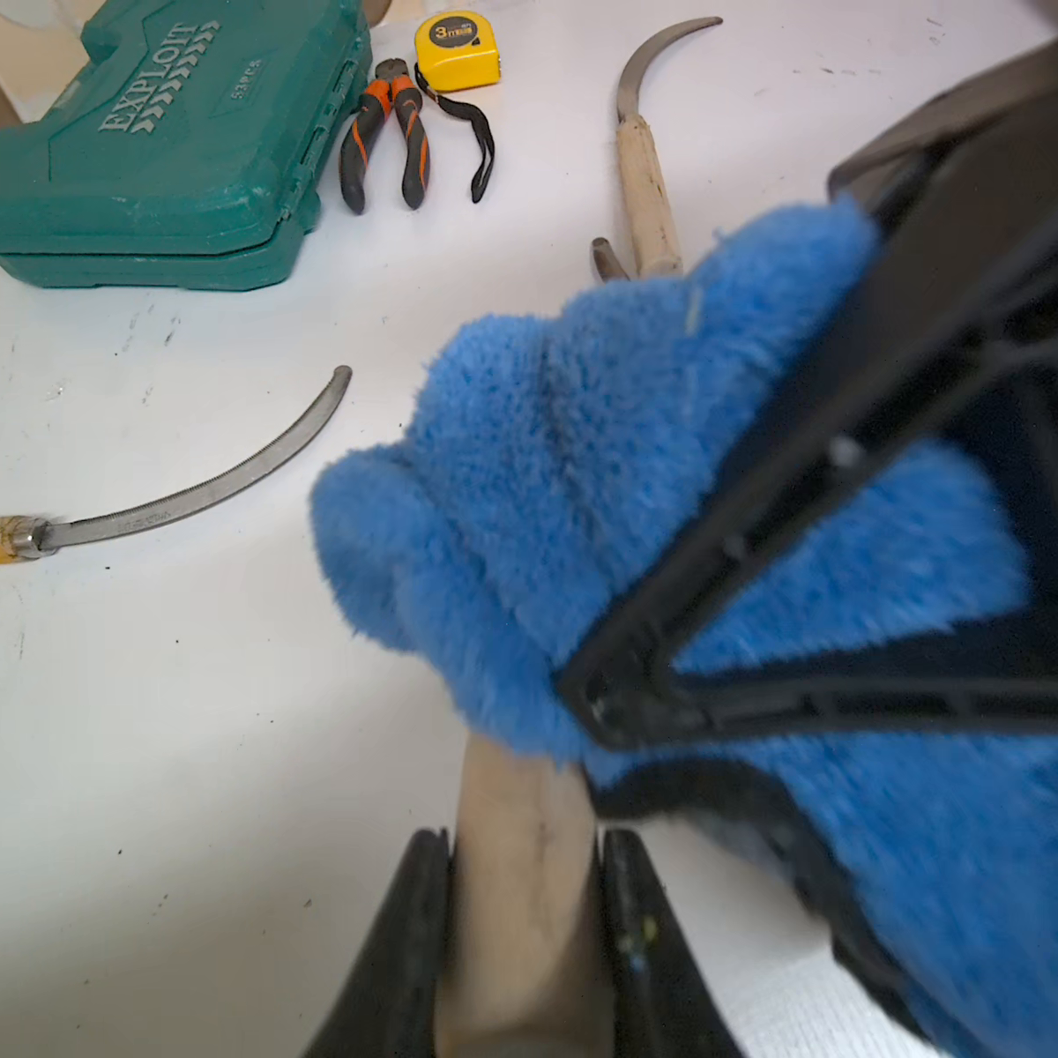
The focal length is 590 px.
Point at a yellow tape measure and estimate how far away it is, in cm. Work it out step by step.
Pixel: (454, 38)
Endpoints: (417, 59), (496, 42)
Apparent size = √((496 − 417)² + (59 − 42)²) = 81 px
Actual size ≈ 5.5 cm
Depth = focal length × actual size ÷ apparent size = 590 × 5.5 ÷ 81 = 40.1 cm
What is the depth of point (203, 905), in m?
0.214
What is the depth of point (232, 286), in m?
0.347
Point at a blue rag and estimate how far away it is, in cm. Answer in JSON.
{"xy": [1007, 846], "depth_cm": 8.3}
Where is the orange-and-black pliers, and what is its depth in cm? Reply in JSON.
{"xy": [390, 93], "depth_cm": 40.9}
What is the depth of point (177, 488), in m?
0.295
